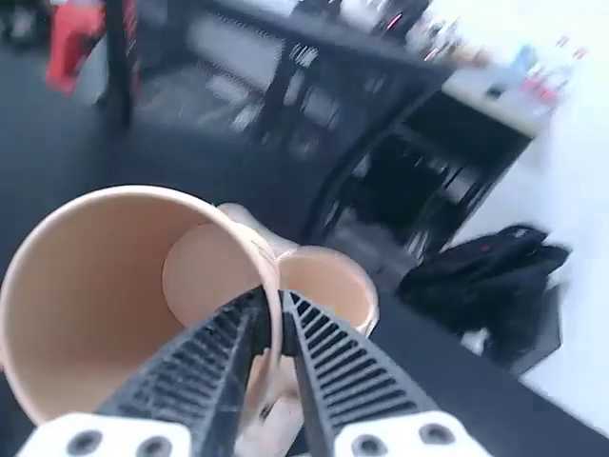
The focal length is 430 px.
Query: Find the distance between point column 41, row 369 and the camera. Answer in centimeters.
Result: 13.4 cm
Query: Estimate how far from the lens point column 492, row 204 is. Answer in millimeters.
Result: 1726 mm
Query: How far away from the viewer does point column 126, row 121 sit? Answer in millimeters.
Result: 636 mm
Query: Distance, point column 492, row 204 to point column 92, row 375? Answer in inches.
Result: 70.5 in
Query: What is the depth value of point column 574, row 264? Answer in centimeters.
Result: 126.1 cm
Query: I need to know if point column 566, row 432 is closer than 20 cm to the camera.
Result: no
